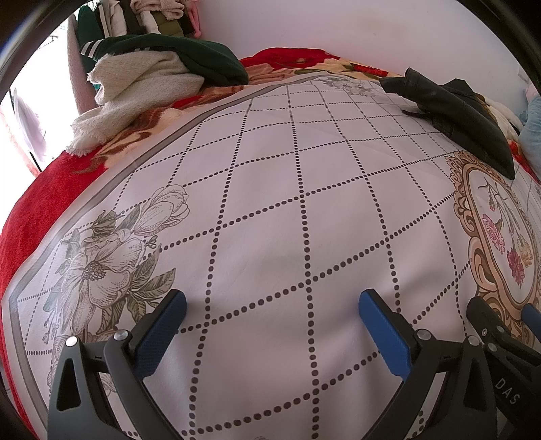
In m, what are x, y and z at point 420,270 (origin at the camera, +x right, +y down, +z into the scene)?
(0.093, 0.026, 0.102)

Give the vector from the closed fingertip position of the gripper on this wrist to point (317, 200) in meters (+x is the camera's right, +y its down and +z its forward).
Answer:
(0.030, -0.054, 0.003)

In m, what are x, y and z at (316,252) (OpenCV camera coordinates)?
(0.025, 0.013, 0.111)

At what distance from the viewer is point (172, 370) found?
0.244ft

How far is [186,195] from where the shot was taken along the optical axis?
14.0cm

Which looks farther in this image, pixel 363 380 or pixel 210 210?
pixel 210 210

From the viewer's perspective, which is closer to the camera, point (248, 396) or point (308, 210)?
point (248, 396)

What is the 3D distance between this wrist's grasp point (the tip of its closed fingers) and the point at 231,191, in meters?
0.068

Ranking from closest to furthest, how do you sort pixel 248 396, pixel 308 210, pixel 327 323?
pixel 248 396 < pixel 327 323 < pixel 308 210

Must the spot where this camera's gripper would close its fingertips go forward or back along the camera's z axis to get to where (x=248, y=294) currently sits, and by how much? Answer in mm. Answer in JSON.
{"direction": "back", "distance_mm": 32}

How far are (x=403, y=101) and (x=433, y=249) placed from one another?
1.345 ft

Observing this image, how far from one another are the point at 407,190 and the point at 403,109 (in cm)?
27.4

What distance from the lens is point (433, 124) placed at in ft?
0.811

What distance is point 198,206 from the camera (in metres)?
0.133

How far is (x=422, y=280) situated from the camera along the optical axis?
0.099m

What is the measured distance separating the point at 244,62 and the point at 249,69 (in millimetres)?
122

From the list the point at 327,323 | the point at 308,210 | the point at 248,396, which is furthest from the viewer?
the point at 308,210

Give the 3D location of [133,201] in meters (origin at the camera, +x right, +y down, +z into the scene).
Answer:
(-0.113, -0.023, 0.140)

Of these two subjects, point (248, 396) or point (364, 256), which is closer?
point (248, 396)

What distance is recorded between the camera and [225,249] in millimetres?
113

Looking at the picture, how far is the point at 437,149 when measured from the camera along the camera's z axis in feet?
0.647

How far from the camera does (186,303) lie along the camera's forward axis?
0.094 m

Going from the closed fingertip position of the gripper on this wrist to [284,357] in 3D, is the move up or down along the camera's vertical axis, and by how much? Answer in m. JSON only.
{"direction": "down", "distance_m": 0.024}

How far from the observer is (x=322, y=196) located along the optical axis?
0.446ft

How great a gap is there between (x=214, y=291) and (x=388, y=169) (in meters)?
0.171

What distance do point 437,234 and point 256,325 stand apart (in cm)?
13.9

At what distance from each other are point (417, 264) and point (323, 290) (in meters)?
0.066
